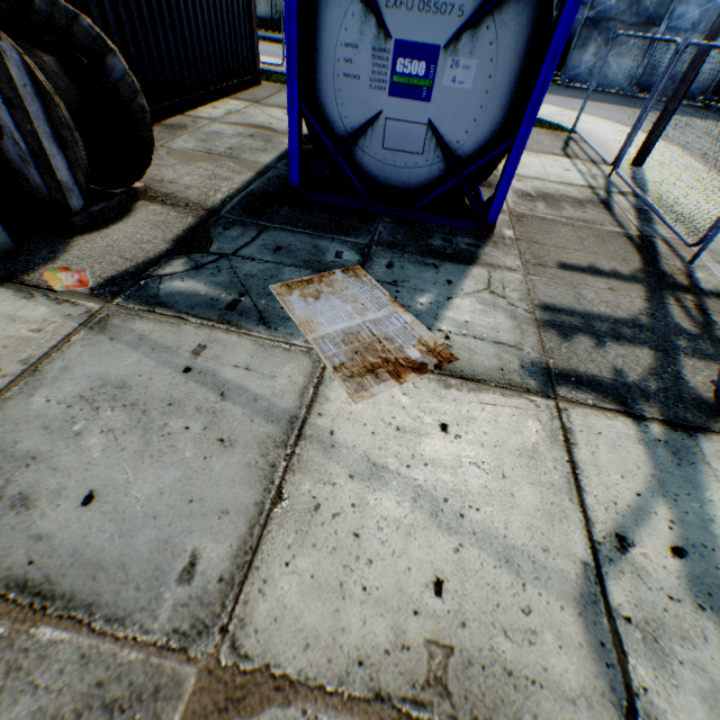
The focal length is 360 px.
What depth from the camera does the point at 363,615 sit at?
1.75m

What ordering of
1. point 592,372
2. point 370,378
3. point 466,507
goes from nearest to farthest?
1. point 466,507
2. point 370,378
3. point 592,372

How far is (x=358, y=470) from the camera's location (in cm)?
229

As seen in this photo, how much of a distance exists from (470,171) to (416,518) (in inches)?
169

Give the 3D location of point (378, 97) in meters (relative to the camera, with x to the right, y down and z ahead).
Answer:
(0.22, -3.08, 4.21)

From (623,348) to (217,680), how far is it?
4.00m

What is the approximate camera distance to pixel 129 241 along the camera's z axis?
3895 mm

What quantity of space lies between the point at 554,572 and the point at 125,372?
3.06 metres

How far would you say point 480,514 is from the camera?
2.17 meters

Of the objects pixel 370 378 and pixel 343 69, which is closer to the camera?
pixel 370 378

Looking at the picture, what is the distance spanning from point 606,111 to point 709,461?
19.0 meters

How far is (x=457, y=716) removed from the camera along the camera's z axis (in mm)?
1538

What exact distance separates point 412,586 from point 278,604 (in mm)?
677

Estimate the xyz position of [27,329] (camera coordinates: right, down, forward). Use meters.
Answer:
(-2.62, -0.24, 2.84)

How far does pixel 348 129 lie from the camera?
4.59m

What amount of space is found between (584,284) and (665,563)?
3167mm

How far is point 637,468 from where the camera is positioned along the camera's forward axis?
2525 mm

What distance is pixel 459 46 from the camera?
150 inches

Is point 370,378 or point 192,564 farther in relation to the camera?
point 370,378

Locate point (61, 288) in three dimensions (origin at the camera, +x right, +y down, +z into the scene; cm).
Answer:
(-268, -64, 322)

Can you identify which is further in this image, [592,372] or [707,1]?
[707,1]

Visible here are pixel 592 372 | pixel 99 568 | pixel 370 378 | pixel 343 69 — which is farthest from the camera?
pixel 343 69

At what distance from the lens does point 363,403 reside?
8.77 ft
